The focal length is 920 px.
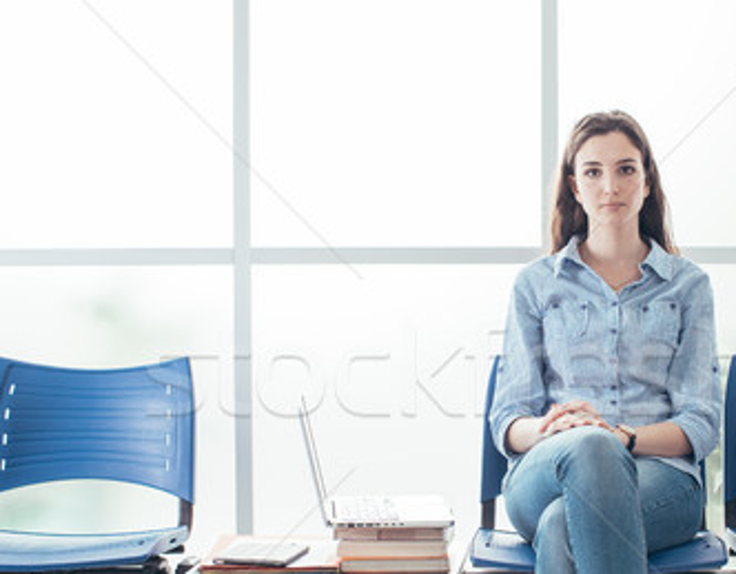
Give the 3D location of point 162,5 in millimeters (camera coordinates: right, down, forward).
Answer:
(-562, -775, 2708)

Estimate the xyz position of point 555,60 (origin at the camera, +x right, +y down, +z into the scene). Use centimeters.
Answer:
(53, -63, 260)

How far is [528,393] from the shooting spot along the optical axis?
2.03 m

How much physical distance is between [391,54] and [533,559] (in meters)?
1.50

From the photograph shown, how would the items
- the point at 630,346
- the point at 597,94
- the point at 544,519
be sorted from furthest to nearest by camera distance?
the point at 597,94 → the point at 630,346 → the point at 544,519

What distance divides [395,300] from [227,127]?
672 mm

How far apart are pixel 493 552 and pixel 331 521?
35 centimetres

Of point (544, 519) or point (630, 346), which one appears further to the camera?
point (630, 346)

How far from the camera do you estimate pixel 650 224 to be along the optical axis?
2190 mm

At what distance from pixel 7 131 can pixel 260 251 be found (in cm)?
79

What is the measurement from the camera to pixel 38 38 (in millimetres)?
2756

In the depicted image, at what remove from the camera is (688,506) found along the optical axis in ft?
5.99

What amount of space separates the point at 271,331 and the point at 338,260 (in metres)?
0.27

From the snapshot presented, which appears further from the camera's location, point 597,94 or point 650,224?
point 597,94

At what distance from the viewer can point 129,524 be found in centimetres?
266

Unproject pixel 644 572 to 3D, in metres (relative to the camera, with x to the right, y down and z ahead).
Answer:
(0.48, 0.50, 1.53)

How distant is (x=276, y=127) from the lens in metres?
2.66

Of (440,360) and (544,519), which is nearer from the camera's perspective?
(544,519)

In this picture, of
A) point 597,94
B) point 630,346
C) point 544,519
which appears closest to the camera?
point 544,519

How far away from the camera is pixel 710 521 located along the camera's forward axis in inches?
99.9

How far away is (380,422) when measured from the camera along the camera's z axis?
261 cm

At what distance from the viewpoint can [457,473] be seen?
260cm

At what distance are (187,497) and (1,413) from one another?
0.51 metres
